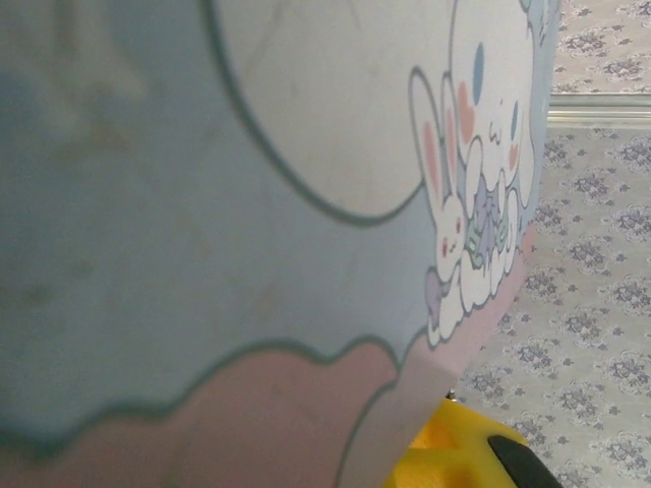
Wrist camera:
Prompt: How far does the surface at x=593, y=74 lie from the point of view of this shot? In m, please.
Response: 0.608 m from the camera.

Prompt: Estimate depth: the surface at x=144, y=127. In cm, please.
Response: Looks like 3.4 cm.

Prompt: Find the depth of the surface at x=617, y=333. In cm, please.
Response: Roughly 60.1 cm.

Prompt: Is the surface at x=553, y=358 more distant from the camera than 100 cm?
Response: No.

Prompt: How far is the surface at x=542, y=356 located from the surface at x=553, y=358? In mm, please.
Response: ~16 mm

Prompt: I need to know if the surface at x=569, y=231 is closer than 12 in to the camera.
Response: No.

